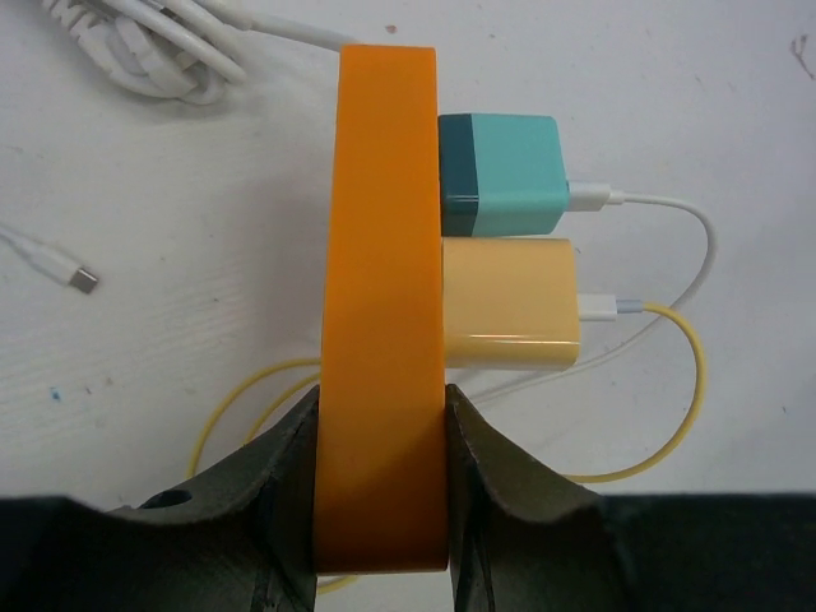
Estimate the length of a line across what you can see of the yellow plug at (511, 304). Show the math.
Real size ≈ 4.1 cm
Opposite edges: (511, 240), (511, 369)
Size in the image = 369 − 240 = 129 px
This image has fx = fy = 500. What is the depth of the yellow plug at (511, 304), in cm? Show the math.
Distance from the camera = focal length × real size ÷ size in the image = 500 × 4.1 ÷ 129 = 15.9 cm
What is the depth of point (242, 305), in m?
0.225
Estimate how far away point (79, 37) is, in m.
0.206
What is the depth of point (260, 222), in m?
0.234
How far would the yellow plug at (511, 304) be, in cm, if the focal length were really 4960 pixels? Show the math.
Distance from the camera = focal length × real size ÷ size in the image = 4960 × 4.1 ÷ 129 = 157.6 cm
